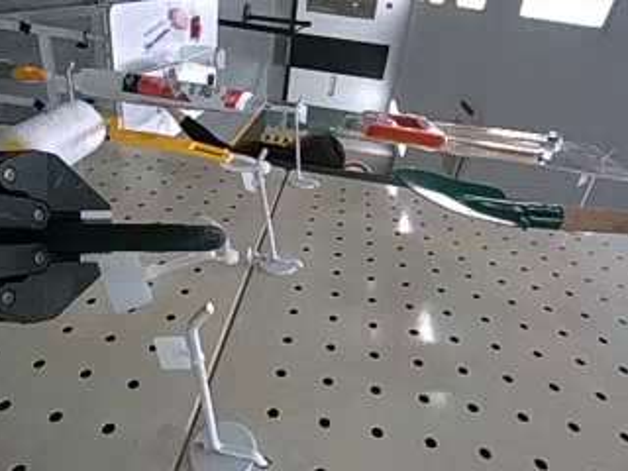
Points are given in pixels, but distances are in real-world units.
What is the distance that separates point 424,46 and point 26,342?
543.2 cm

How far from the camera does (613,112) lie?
249.6 centimetres

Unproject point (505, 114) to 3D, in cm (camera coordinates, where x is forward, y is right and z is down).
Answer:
(353.4, 153.0, -97.4)

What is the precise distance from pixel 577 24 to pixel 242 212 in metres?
3.227

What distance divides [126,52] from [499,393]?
61.13 inches

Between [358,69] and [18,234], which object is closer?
[18,234]

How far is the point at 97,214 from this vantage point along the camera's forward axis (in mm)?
141

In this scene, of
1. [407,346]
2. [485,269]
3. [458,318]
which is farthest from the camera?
[485,269]

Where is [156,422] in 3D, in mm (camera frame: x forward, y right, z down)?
(220, -84, 100)

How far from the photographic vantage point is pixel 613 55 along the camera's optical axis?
2.515 metres

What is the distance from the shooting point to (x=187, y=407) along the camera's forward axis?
0.759 feet

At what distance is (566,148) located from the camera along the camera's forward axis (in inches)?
18.72

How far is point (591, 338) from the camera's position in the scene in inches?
13.29

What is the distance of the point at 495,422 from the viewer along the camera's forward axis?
25.5cm

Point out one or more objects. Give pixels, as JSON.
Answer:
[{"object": "hook", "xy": [177, 263]}]

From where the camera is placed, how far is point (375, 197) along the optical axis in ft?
1.663

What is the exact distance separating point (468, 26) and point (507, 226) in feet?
14.106

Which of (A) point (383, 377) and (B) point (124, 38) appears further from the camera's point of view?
(B) point (124, 38)
